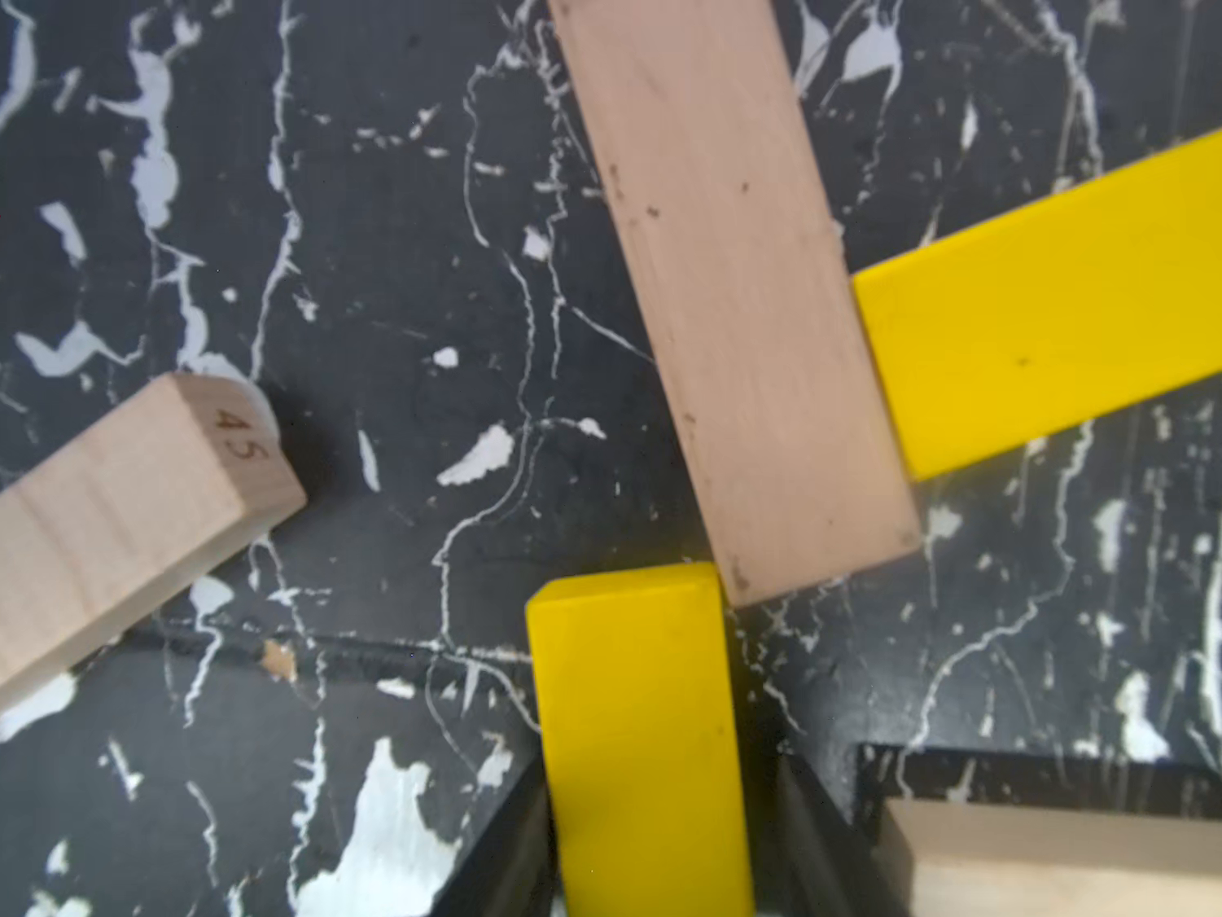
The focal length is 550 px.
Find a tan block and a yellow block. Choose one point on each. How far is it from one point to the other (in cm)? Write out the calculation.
Tan block: pixel (740, 296), depth: about 7.4 cm
Yellow block: pixel (646, 719), depth: about 7.8 cm
Difference in the image plane: about 5.7 cm
Depth difference = 7.8 - 7.4 = 0.4 cm
Distance = sqrt(difference in the image plane^2 + depth difference^2) = sqrt(5.7^2 + 0.4^2) = 5.7 cm
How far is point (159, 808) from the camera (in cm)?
10.4
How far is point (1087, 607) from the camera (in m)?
0.090
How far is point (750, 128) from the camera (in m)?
0.072
